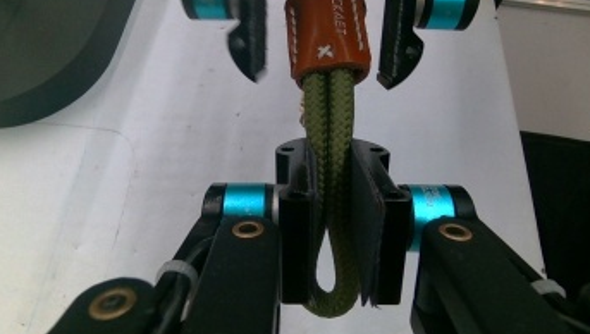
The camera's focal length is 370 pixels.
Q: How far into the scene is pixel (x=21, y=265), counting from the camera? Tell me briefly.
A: About 22.2 cm from the camera.
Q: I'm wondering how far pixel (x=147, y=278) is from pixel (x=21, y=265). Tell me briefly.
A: The distance is about 7.7 cm.
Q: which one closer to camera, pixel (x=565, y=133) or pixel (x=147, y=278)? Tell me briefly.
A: Pixel (x=147, y=278).
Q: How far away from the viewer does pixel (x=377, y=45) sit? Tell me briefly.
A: Roughly 29.3 cm from the viewpoint.
